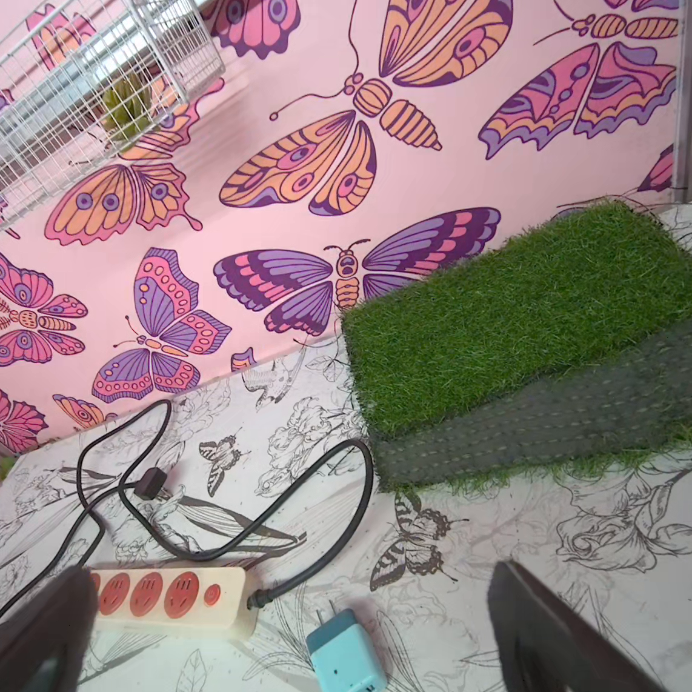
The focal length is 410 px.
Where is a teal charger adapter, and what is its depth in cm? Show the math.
Pixel: (344, 661)
Opposite edges: (316, 675), (376, 651)
Size in pixels = sqrt((376 - 316)**2 + (675 - 651)**2) = 65 px
Real size ~ 4.4 cm
Depth = focal length * real size / size in pixels = 410 * 4.4 / 65 = 27.8 cm
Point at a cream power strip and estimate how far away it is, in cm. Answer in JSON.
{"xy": [171, 602], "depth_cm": 37.2}
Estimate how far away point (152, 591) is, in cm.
39.1
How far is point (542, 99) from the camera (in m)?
0.436
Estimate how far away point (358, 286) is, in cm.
58.5
